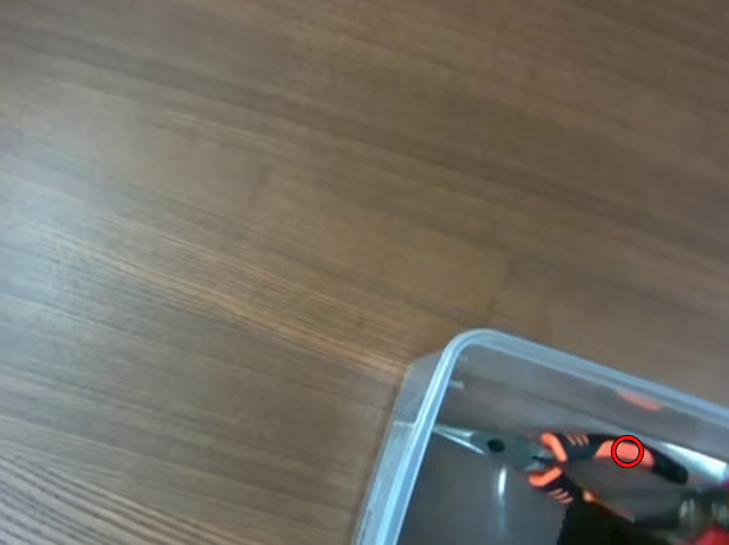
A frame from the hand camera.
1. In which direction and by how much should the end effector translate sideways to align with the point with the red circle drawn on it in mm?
Right: 222 millimeters
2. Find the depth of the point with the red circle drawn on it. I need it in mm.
Around 382 millimeters
